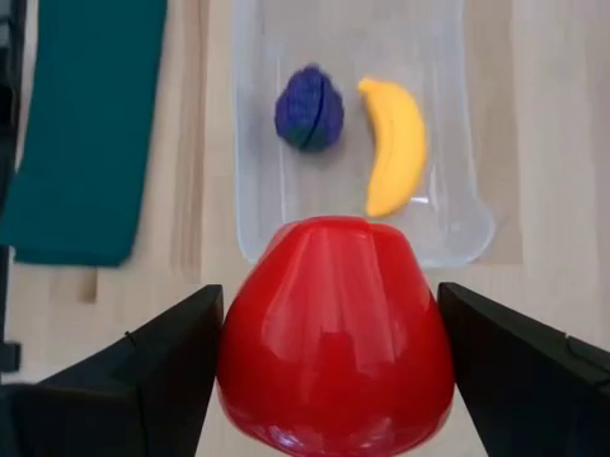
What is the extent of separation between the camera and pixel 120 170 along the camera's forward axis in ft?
1.09

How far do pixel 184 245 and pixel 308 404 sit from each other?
27.1 centimetres

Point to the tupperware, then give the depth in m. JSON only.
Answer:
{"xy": [250, 202], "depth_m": 0.321}

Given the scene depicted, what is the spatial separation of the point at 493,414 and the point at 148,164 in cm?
32.0

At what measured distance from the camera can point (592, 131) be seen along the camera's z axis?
11.17 inches

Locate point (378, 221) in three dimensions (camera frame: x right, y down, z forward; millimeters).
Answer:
(53, -5, 302)

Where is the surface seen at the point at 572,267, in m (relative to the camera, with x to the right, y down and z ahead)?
(0.178, 0.026, 0.279)

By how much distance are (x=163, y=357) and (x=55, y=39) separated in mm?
387

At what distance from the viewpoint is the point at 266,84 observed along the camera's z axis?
1.070 feet

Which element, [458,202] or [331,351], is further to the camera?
[458,202]

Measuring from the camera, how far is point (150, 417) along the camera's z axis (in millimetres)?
62

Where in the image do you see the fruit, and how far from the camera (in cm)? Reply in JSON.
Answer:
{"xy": [334, 333], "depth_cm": 7.8}

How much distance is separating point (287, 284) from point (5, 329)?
383 mm

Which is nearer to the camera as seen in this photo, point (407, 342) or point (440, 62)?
point (407, 342)

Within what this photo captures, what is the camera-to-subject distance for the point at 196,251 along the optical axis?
0.33 meters

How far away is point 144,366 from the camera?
6.2cm

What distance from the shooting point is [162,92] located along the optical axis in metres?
0.34

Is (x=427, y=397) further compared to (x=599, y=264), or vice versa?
(x=599, y=264)

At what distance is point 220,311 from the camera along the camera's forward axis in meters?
0.10
